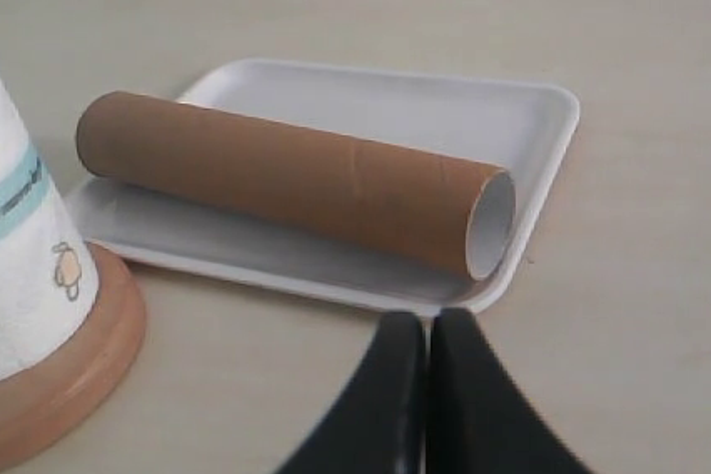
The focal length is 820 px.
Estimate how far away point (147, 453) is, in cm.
33.6
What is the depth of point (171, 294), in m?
0.413
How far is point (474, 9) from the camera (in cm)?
63.6
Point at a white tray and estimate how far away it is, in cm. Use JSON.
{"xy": [519, 126], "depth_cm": 48.9}
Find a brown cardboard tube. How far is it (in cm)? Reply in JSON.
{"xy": [438, 209], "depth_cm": 35.4}
